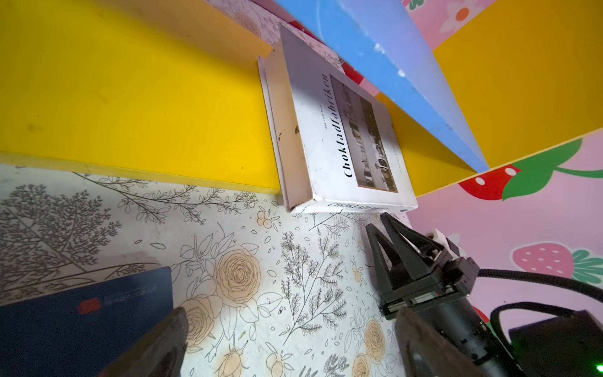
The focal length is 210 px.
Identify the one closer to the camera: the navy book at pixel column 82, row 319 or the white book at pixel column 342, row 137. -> The navy book.
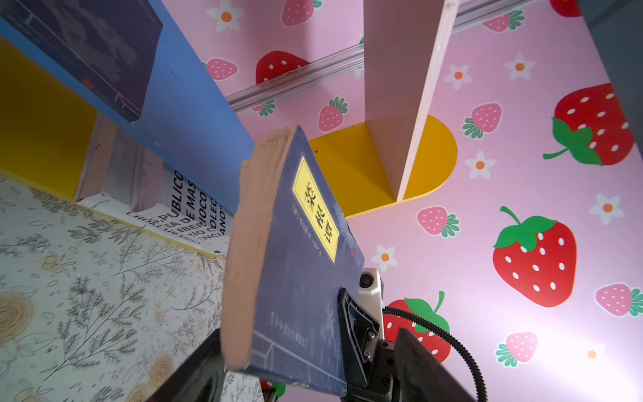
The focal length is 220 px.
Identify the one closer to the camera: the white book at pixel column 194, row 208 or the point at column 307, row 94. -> The white book at pixel column 194, row 208.
